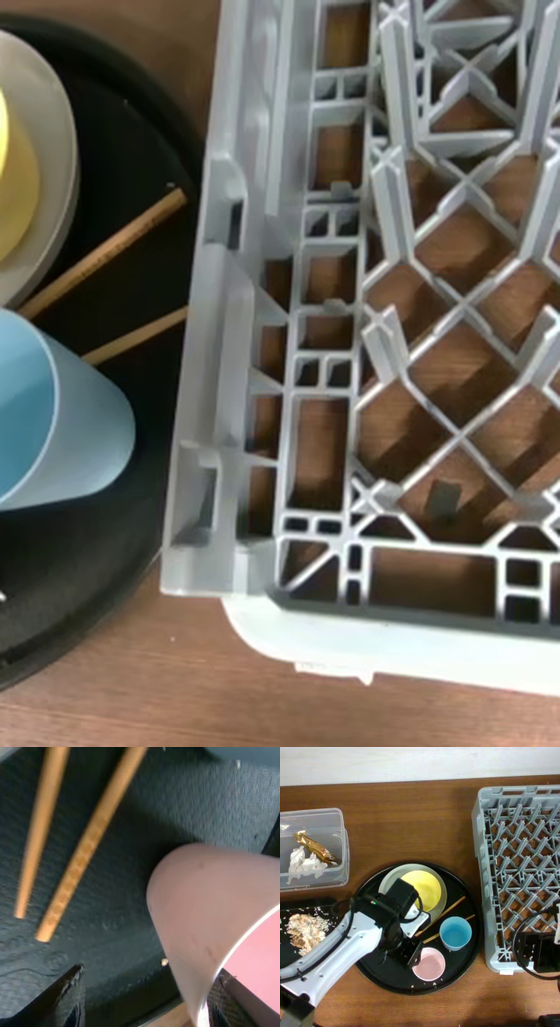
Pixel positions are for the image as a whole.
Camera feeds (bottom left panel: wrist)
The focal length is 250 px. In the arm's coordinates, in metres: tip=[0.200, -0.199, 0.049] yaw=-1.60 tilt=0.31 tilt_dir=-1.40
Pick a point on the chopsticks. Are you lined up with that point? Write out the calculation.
Chopsticks: pixel (85, 840)
Going straight down, the gripper lands at: (114, 905)
Error right in the picture ≈ -0.014 m
Error up in the picture ≈ 0.040 m
Picture right, in the arm's axes = (cos(yaw), sin(yaw)) = (cos(-1.60), sin(-1.60)) = (-0.029, -1.000)
Picture up, in the arm's axes = (-sin(yaw), cos(yaw)) = (1.000, -0.029)
Move = error right × picture right + error up × picture up = -0.014 × (-0.029, -1.000) + 0.040 × (1.000, -0.029) = (0.040, 0.013) m
Target = tip + move = (0.200, -0.199) + (0.040, 0.013) = (0.240, -0.186) m
Distance to move = √(0.040² + 0.013²) = 0.042 m
Lined up (within 0.02 m)? 0.042 ≥ 0.02, so no
